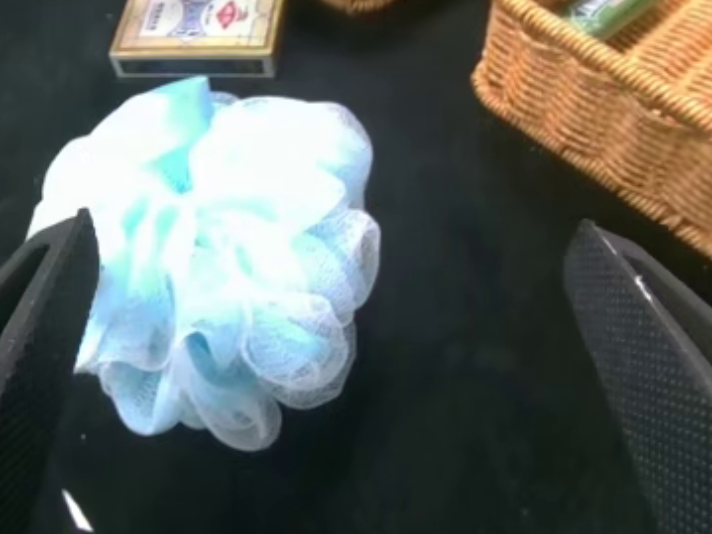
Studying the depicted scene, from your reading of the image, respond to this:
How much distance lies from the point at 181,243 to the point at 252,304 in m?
0.03

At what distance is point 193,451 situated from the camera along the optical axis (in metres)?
0.27

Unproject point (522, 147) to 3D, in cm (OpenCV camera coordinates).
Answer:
(8.2, -6.0, 33.5)

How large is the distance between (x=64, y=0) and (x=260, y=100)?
0.26 m

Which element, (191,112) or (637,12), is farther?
(637,12)

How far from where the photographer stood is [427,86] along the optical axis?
0.36 meters

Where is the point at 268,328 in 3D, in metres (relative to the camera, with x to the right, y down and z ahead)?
(-0.028, 0.019, 0.200)

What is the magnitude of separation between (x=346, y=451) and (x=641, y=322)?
17.9 centimetres

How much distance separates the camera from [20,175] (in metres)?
0.34

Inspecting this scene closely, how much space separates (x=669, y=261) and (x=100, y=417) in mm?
263

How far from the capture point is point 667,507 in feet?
0.32

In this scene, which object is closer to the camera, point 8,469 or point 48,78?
point 8,469

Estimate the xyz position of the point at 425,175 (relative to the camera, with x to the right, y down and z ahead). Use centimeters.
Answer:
(3.4, -4.6, 32.9)

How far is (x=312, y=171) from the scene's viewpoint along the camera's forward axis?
0.23 metres

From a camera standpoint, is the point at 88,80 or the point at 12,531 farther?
the point at 88,80

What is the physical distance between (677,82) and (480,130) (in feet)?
0.33

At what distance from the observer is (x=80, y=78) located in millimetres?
374

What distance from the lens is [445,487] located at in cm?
25.7

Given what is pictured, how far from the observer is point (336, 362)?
210 millimetres

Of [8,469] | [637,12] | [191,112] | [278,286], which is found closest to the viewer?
[8,469]

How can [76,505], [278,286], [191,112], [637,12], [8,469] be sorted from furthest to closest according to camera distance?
[637,12] > [76,505] > [191,112] > [278,286] > [8,469]

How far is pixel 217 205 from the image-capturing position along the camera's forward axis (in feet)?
0.69

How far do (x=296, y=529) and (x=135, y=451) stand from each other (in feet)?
0.25
